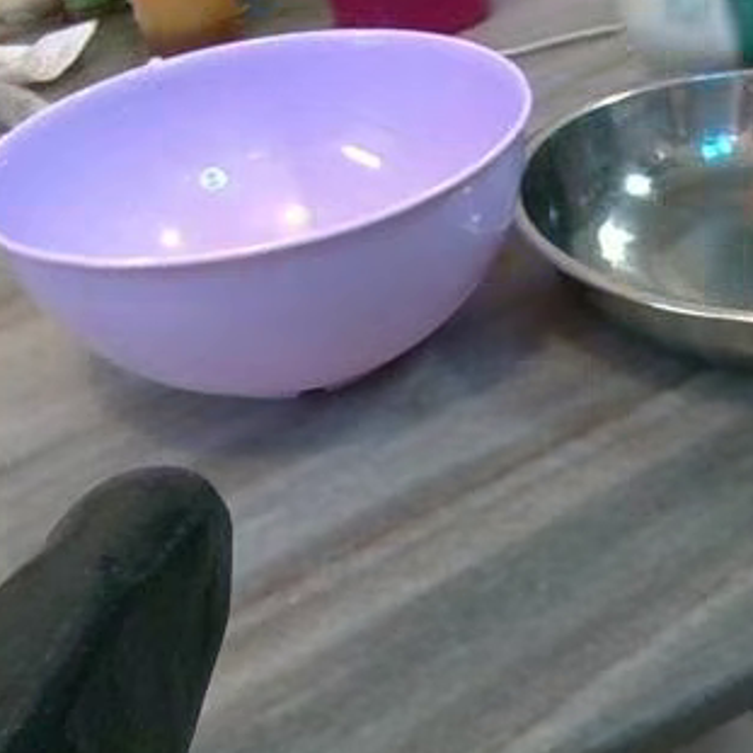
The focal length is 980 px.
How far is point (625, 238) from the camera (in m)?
0.296
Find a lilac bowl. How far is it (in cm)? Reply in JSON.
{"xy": [255, 216], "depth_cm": 29.9}
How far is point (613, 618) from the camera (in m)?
0.197
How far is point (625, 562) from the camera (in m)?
0.208
